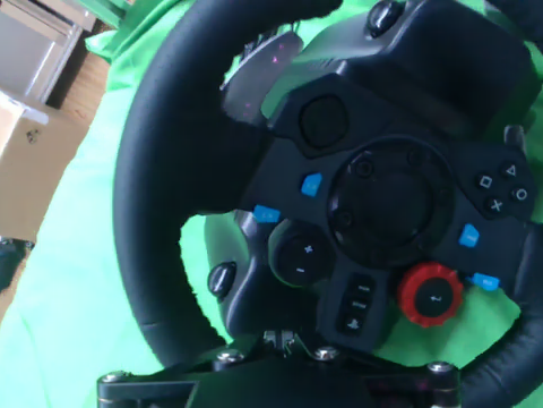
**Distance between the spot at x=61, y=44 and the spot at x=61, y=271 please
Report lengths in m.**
1.580 metres

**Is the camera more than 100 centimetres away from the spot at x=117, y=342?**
nope

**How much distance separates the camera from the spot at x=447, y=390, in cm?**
12.0 centimetres

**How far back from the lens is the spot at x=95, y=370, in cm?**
55.9 centimetres

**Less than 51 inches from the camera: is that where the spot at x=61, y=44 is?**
nope

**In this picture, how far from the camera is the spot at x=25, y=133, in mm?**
1646 millimetres

